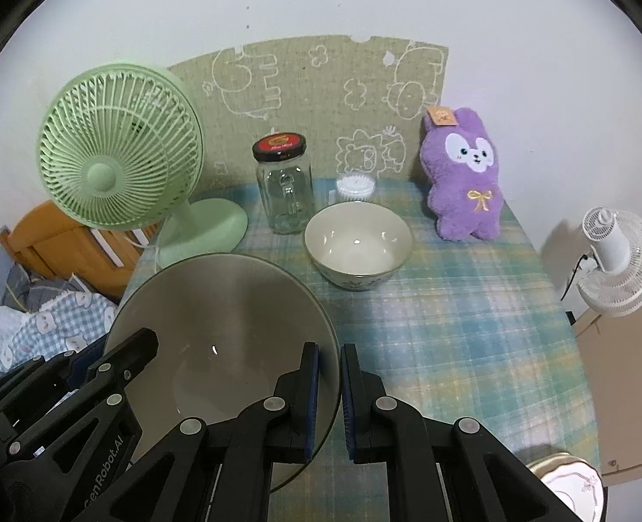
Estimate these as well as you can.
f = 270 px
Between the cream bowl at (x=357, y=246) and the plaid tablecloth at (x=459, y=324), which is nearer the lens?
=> The plaid tablecloth is nearer the lens.
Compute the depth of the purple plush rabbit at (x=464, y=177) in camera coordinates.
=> The depth is 13.4 inches.
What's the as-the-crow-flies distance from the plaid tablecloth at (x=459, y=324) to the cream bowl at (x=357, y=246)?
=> ~6.5 inches
